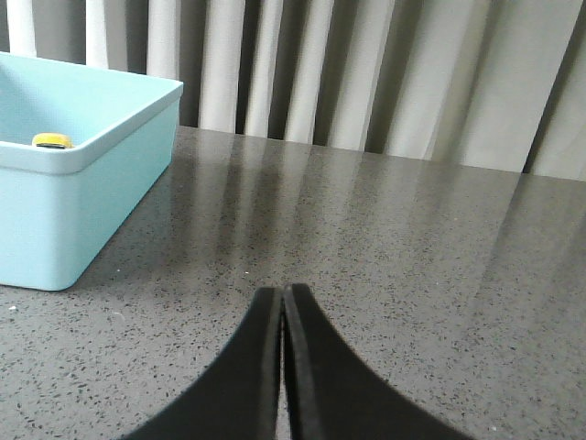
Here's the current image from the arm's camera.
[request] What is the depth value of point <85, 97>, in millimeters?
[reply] 550 mm
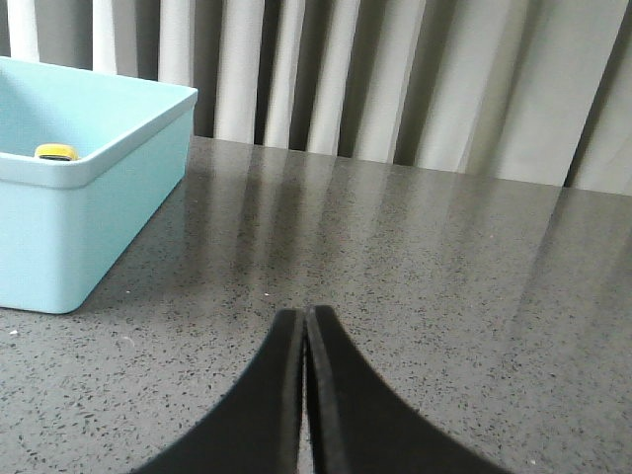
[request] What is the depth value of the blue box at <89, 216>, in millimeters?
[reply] 292 mm
